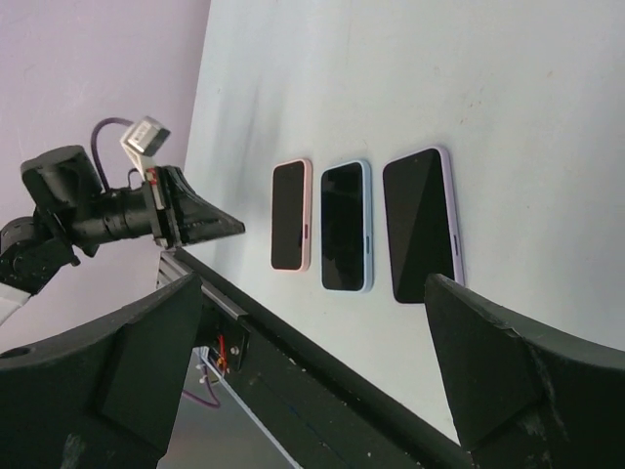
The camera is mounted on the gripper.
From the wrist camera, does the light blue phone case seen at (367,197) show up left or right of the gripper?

Right.

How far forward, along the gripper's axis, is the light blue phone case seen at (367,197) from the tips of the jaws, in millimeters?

Roughly 219 millimeters.

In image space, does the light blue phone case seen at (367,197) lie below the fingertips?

No.

